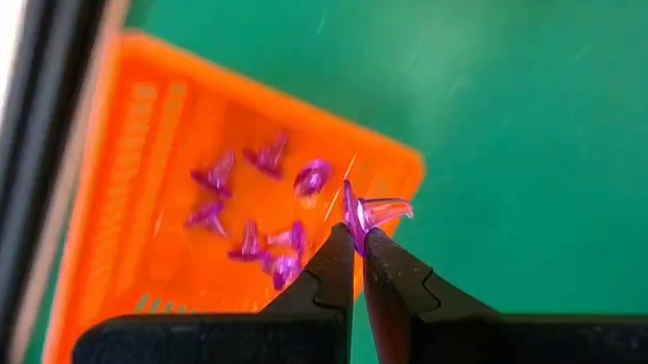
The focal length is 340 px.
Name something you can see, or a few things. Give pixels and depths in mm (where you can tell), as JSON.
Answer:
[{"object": "purple trinket", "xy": [368, 213]}, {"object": "orange basket", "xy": [148, 118], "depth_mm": 138}]

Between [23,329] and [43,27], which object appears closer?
[43,27]

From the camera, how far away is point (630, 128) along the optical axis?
0.599 ft

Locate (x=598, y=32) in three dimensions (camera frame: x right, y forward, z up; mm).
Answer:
(137, 166, 74)

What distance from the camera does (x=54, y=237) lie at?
187mm

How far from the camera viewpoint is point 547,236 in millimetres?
203

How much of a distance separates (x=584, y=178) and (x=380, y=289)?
179 millimetres

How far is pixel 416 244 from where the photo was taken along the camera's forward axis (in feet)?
0.66

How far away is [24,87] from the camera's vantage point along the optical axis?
6.03 inches

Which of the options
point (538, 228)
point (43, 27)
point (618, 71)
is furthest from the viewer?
point (538, 228)

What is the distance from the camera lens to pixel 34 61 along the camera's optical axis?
0.15 m

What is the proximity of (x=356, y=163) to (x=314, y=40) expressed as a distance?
0.06 metres

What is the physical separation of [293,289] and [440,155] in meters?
0.14

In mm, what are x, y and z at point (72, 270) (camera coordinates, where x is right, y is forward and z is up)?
(-100, 133, -35)

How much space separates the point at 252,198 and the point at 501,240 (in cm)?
15.0

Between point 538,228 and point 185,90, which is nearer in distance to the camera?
point 185,90

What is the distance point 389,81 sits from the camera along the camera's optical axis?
0.557 feet

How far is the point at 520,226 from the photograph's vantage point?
20.0 cm
